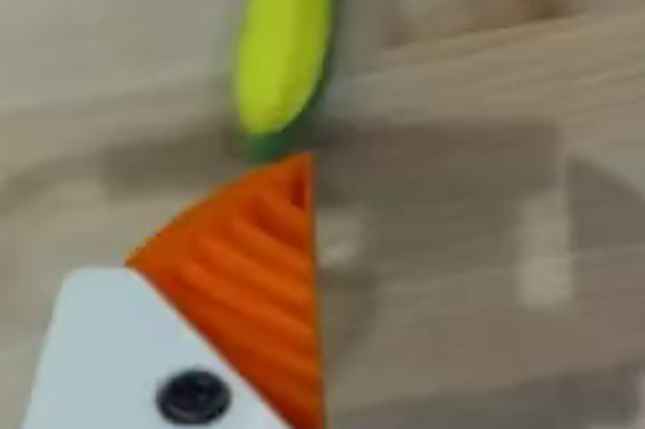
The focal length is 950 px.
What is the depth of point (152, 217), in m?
0.37
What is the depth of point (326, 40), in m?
0.36
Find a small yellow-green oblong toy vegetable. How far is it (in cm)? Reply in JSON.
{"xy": [289, 29], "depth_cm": 34.6}
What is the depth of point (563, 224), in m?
0.37
